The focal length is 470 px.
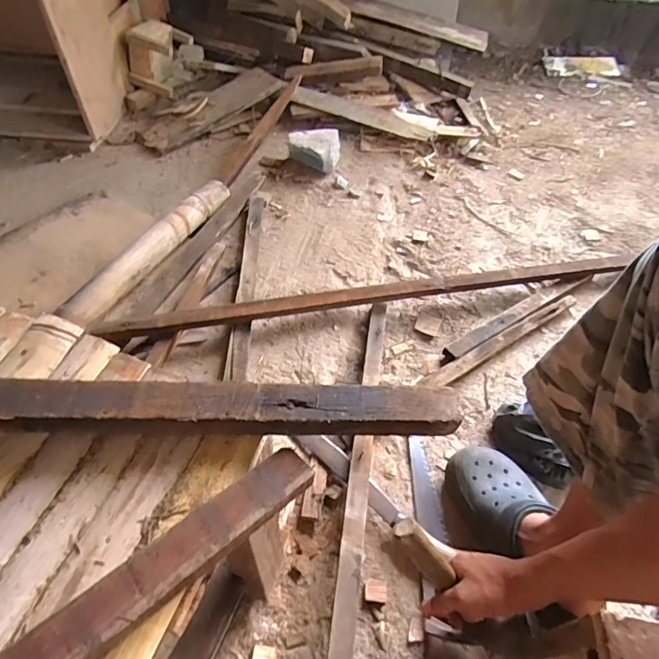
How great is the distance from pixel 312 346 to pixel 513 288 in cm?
47.7

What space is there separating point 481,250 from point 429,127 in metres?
0.456

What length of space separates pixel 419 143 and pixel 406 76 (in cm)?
32.3

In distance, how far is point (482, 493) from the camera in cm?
68.6

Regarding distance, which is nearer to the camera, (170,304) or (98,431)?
(98,431)

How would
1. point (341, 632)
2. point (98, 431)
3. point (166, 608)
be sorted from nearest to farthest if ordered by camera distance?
point (166, 608)
point (98, 431)
point (341, 632)

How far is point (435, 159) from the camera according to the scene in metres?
1.292

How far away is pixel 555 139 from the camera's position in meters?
1.431

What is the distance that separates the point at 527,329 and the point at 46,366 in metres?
0.857

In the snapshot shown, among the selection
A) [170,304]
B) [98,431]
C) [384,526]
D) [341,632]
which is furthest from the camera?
[170,304]

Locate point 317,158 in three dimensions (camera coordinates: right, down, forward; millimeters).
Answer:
(-29, -424, 1155)

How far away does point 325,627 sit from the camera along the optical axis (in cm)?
62.7

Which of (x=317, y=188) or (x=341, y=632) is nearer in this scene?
(x=341, y=632)

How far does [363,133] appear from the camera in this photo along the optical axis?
50.76 inches

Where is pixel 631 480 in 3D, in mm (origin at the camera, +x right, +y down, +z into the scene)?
(295, 147, 457)

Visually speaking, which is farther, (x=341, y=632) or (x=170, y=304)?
(x=170, y=304)

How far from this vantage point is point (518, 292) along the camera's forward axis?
40.42 inches

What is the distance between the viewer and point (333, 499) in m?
0.721

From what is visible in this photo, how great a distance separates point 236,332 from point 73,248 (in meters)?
0.429

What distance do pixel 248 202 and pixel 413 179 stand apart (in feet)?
1.474

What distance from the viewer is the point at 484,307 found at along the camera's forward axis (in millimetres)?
1006

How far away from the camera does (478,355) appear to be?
2.891 feet

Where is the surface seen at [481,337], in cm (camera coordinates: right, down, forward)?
(29.6, 1.5, 90.9)
